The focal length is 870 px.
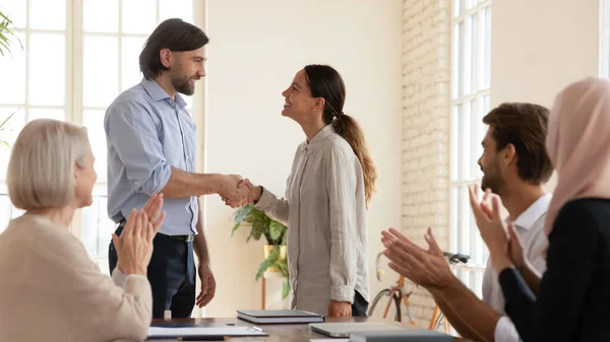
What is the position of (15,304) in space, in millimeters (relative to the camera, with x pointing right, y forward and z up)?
(-777, 2338, -360)

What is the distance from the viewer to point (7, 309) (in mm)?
2344

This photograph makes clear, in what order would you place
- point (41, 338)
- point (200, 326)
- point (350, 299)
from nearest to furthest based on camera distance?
point (41, 338) < point (200, 326) < point (350, 299)

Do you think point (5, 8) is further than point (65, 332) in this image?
Yes

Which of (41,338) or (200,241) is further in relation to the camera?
(200,241)

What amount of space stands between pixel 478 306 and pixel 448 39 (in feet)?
17.7

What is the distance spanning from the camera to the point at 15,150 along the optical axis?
2453 mm

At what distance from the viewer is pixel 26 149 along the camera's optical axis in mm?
2436

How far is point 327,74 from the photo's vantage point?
3.95 metres

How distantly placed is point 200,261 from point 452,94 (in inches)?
158

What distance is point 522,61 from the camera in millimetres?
5922

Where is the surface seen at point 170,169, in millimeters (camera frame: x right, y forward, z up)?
(-559, 3613, 4)

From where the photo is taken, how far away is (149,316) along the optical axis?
7.96 ft

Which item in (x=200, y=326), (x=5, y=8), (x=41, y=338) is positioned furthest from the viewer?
(x=5, y=8)

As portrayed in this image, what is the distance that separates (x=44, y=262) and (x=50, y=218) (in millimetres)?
185

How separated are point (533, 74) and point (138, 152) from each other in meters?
3.15

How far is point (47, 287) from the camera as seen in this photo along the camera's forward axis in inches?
91.7

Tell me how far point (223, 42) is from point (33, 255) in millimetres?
5957

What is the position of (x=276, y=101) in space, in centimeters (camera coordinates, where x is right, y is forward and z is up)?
(-27, 816, 65)

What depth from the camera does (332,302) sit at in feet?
11.6

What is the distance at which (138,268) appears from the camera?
2520 mm

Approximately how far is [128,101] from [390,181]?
4.95 metres

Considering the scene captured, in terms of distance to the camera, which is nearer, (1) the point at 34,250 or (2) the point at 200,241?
(1) the point at 34,250
